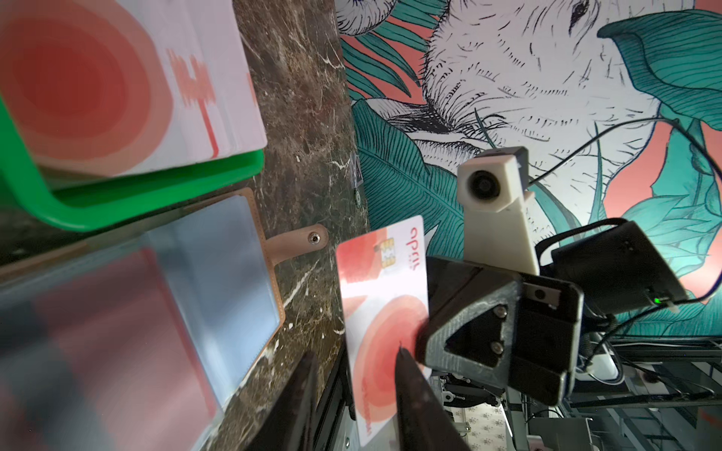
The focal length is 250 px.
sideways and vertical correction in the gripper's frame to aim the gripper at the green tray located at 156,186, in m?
Move 0.065 metres left and 0.059 metres up.
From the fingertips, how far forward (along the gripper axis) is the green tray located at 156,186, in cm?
Estimated 1.7 centimetres.
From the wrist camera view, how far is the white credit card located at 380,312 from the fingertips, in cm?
The gap is 2.0 centimetres.
